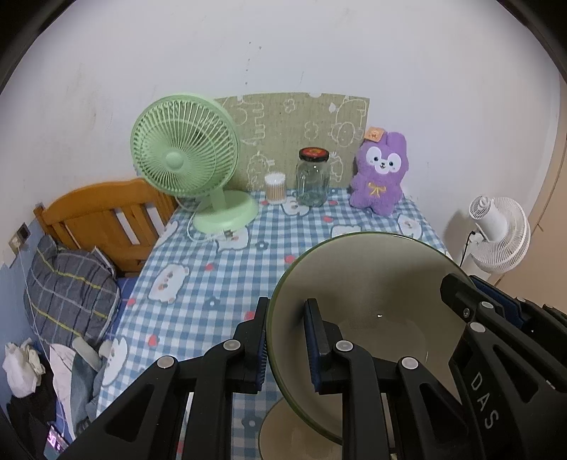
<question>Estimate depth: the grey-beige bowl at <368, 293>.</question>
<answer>Its depth is about 13 cm.</answer>
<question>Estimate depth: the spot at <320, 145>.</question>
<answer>Its depth is about 52 cm.</answer>
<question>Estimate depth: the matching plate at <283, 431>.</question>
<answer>Its depth is about 15 cm.</answer>
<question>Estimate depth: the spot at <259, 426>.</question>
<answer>Its depth is about 21 cm.</answer>
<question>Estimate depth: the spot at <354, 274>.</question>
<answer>Its depth is about 12 cm.</answer>
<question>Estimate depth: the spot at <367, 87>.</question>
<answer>Its depth is about 40 cm.</answer>
